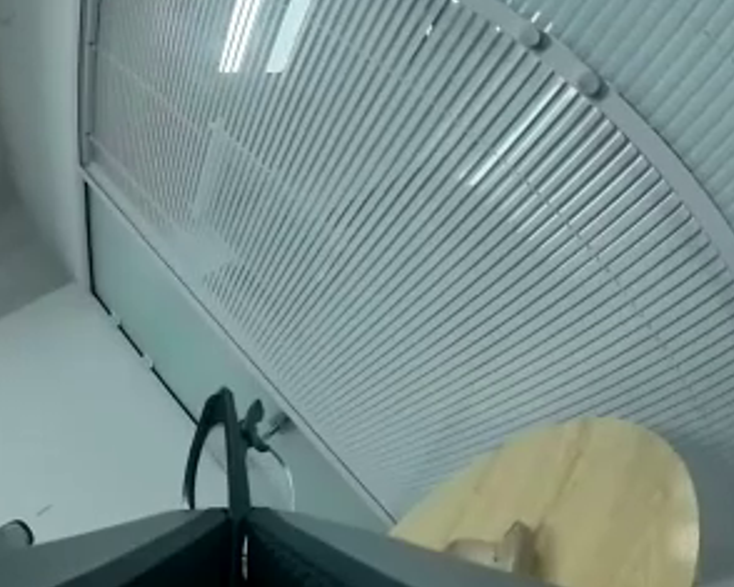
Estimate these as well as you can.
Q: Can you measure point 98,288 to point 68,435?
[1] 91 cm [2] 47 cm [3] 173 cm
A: 1
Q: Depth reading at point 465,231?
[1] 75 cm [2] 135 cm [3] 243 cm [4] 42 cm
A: 1
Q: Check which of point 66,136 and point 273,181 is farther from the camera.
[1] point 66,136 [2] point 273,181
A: 1
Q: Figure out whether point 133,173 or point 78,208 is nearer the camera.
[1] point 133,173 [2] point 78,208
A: 1
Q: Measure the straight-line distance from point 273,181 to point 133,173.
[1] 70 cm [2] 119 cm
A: 1
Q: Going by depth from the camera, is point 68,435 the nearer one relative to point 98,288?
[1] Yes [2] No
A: 1
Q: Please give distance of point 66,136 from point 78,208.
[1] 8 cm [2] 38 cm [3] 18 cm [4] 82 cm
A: 2
